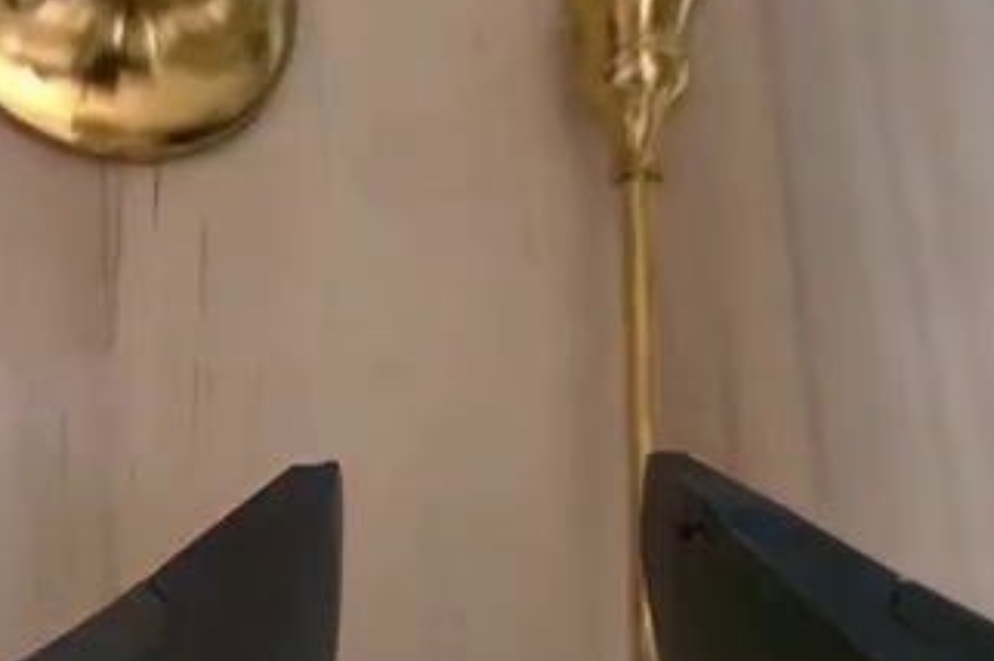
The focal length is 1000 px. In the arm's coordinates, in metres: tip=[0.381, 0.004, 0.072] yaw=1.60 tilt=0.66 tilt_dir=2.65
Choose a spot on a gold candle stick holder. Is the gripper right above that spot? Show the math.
Gold candle stick holder: at (637, 254)
Where the gripper would land: (299, 504)
Offset right in the image ≈ 0.075 m
Offset up in the image ≈ 0.056 m
Image right, in the arm's axes = (cos(yaw), sin(yaw)) = (cos(1.60), sin(1.60)) = (-0.029, 1.000)
Image up, in the arm's axes = (-sin(yaw), cos(yaw)) = (-1.000, -0.029)
Move = offset right * image right + offset up * image up = 0.075 * (-0.029, 1.000) + 0.056 * (-1.000, -0.029) = (-0.058, 0.073) m
Target = tip + move = (0.381, 0.004) + (-0.058, 0.073) = (0.323, 0.077) m
Distance to move = sqrt((-0.058)^2 + 0.073^2) = 0.093 m
Lined up (within 0.02 m)? 0.093 >= 0.02, so no
